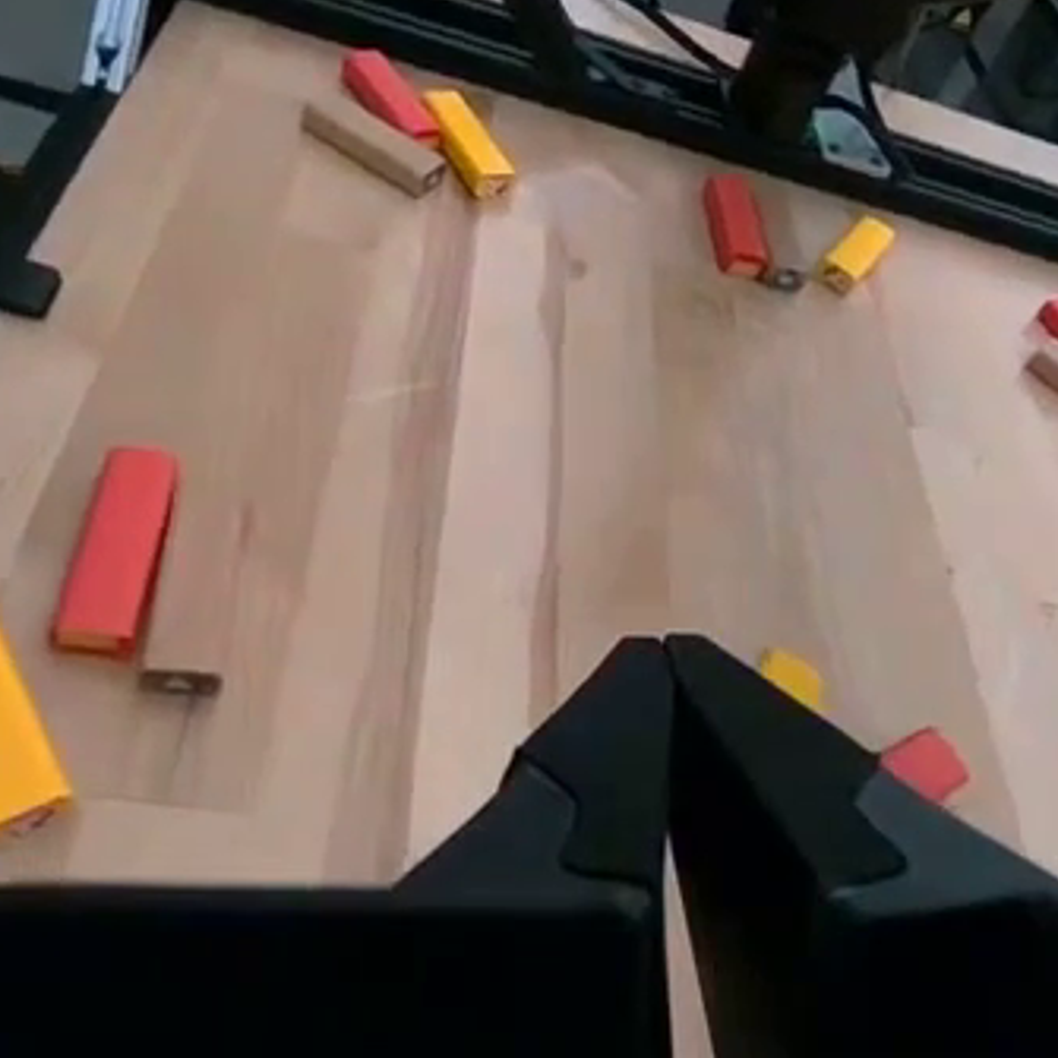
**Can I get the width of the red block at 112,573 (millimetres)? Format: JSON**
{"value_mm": 25}

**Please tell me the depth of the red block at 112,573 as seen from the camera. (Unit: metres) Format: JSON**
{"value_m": 0.322}

